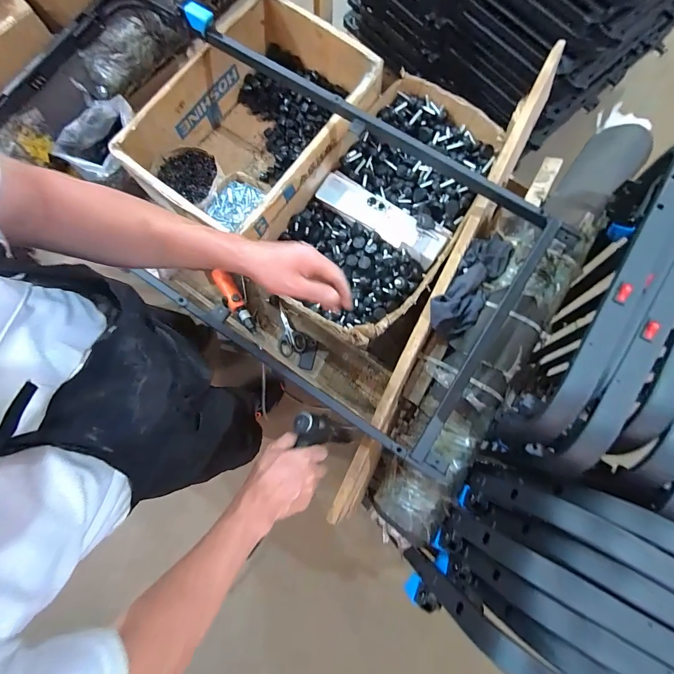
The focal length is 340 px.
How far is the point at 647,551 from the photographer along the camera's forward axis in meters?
0.39

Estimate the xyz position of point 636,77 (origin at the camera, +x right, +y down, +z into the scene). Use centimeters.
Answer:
(132.7, -115.7, 149.5)

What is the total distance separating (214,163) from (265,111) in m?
0.22

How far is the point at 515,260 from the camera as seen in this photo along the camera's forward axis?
650 mm

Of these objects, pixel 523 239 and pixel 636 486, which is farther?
pixel 523 239

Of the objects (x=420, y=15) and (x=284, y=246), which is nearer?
(x=284, y=246)

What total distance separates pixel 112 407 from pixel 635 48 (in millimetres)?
1879

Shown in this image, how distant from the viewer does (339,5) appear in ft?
4.76

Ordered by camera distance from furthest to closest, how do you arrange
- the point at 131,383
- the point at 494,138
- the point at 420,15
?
the point at 420,15 → the point at 494,138 → the point at 131,383

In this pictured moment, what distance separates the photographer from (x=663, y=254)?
44.1 cm

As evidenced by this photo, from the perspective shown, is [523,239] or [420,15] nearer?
[523,239]

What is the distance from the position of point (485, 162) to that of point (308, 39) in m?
0.51

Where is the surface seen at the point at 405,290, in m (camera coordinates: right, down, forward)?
(0.146, -0.105, 0.744)

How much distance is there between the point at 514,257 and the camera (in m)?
0.66

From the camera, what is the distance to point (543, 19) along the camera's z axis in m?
0.97

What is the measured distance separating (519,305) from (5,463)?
27.07 inches

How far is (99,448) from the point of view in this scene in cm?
28.9

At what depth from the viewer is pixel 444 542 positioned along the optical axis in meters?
0.57

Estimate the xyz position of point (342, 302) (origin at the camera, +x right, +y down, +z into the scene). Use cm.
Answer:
(0.6, -5.1, 48.4)

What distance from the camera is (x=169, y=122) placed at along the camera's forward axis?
0.75 metres

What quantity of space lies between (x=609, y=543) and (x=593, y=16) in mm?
1218

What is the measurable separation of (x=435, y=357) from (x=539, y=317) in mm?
192

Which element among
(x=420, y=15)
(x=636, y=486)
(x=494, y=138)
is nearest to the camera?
(x=636, y=486)
